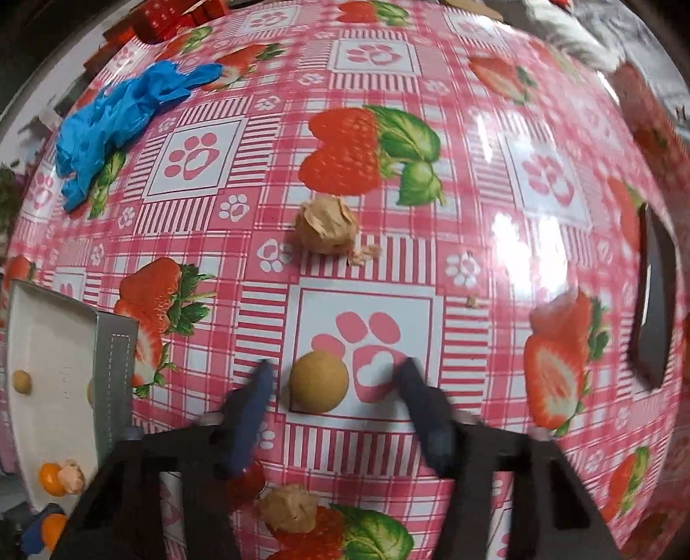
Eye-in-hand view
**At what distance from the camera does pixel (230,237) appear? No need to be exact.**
Its depth is about 15 cm.

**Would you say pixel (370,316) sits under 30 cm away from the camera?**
Yes.

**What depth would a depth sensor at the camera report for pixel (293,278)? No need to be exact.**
Looks like 14 cm.

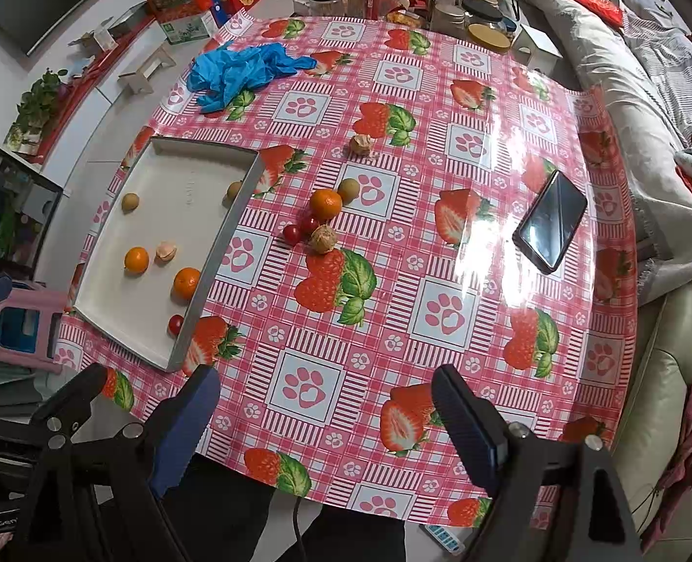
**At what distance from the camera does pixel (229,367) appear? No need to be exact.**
Its depth is about 32 cm.

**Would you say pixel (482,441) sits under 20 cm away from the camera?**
Yes.

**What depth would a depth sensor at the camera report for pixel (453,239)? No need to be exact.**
Looks like 35 cm.

